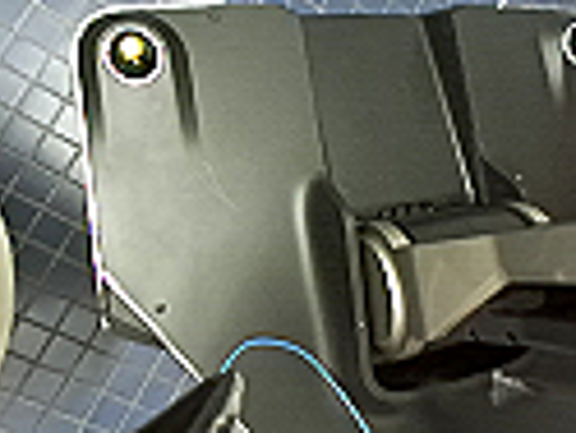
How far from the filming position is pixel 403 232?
36.4 centimetres

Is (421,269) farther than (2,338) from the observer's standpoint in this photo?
Yes

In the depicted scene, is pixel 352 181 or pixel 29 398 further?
pixel 29 398

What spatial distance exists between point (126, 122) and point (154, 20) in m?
0.10

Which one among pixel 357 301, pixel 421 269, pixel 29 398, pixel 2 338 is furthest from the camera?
pixel 29 398

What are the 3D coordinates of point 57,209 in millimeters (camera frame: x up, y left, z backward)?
(10, 350, -630)

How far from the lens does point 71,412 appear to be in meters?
0.63

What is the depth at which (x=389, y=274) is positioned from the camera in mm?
340

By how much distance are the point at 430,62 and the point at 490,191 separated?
0.18m

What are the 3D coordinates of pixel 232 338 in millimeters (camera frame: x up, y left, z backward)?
(-112, 51, -377)

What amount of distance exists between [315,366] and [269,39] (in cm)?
33.1

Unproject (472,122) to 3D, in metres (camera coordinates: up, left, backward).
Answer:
(0.110, -0.215, -0.479)

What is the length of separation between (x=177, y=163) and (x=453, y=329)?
278 mm

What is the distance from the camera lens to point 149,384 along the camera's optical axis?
2.175ft

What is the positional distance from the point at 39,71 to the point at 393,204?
556 mm

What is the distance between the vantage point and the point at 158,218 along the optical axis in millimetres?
377

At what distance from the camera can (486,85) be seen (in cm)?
48.8

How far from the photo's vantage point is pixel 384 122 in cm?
48.5

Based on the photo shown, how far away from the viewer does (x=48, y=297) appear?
2.051 feet

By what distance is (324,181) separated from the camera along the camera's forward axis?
16.18 inches

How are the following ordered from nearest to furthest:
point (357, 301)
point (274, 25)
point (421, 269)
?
point (421, 269)
point (357, 301)
point (274, 25)

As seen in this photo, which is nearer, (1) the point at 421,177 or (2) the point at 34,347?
(1) the point at 421,177

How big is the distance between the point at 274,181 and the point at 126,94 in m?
0.16
